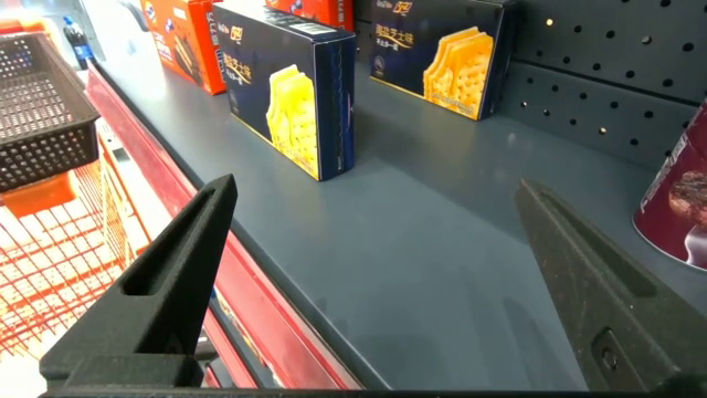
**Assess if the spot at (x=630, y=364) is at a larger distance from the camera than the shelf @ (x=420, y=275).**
no

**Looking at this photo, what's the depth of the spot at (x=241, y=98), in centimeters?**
45.0 cm

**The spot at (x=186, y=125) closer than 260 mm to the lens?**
no

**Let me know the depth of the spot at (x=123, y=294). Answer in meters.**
0.076 m

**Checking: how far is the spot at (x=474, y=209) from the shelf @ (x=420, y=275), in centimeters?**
9.8 cm

